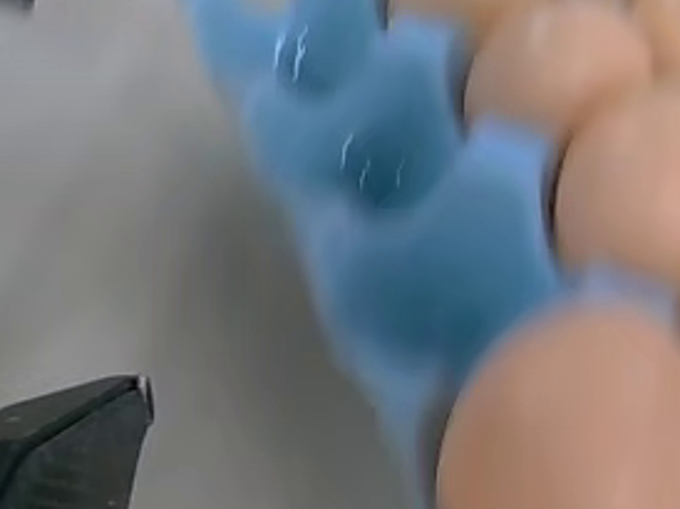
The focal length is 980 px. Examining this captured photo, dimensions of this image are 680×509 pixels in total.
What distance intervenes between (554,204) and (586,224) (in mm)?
12

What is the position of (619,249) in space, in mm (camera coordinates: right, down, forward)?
(54, -1, 186)

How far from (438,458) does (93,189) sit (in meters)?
0.13

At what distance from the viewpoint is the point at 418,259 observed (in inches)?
7.98

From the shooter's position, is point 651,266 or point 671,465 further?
point 651,266

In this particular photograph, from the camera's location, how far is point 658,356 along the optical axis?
14.8 centimetres

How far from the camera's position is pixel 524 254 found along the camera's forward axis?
0.647 feet

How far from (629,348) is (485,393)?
2.4 centimetres

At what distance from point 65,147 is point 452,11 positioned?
0.337ft

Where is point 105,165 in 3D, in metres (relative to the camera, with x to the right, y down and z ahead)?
(-0.057, -0.022, 0.253)

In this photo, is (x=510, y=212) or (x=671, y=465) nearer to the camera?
(x=671, y=465)

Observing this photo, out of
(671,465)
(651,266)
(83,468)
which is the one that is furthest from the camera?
(651,266)

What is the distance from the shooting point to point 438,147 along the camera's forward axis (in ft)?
0.74

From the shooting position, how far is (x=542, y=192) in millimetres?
202

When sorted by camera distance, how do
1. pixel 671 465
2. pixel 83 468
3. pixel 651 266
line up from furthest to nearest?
pixel 651 266 > pixel 671 465 > pixel 83 468

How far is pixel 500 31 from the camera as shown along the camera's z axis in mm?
227

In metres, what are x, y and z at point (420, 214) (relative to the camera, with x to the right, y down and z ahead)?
(0.017, -0.008, 0.206)

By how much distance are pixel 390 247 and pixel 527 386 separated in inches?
2.36

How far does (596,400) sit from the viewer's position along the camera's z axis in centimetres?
14.5

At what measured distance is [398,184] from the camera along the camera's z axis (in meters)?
0.23

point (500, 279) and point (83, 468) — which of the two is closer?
point (83, 468)

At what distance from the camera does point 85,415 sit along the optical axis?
0.282 ft

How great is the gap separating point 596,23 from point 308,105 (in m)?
0.07
